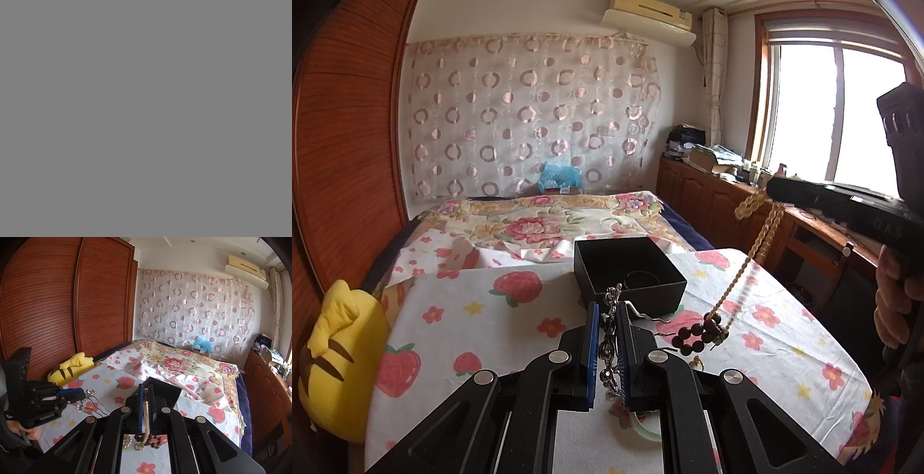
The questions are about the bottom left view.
1. The spot at (196, 327) and the wardrobe located at (55, 310): which is further from the camera?
spot at (196, 327)
2. For this image, determine the depth of the spot at (215, 296). Answer in centimetres.
143.8
3. The spot at (199, 381) and the wardrobe located at (55, 310): distance in centimetres?
137.0
